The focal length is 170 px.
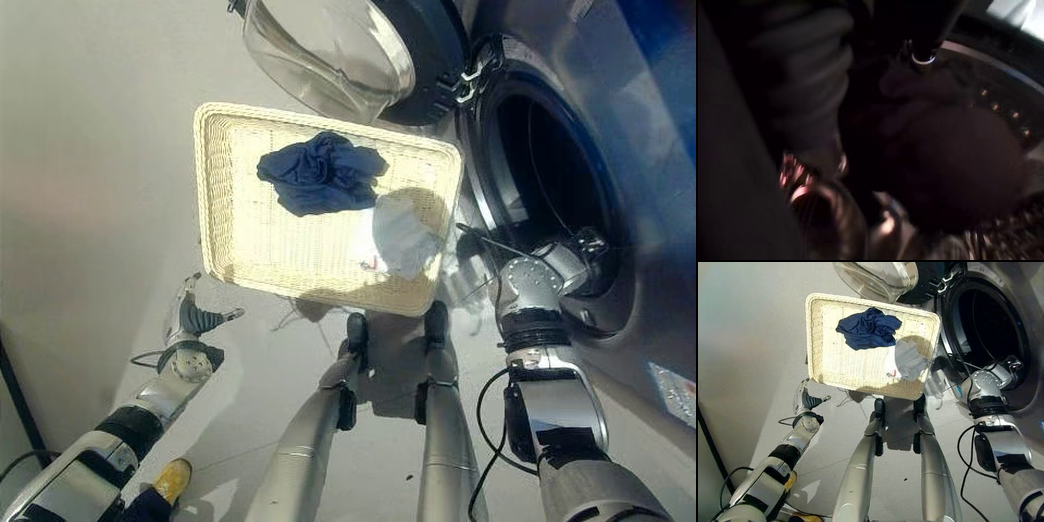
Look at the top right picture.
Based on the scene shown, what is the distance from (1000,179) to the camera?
0.406 feet

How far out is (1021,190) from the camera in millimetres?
128

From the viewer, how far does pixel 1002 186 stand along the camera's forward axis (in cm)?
12.5

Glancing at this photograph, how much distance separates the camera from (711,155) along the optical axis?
7.2 centimetres

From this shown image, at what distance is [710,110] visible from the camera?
2.95 inches

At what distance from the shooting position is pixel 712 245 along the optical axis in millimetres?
67

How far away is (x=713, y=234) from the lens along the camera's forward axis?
0.223 ft
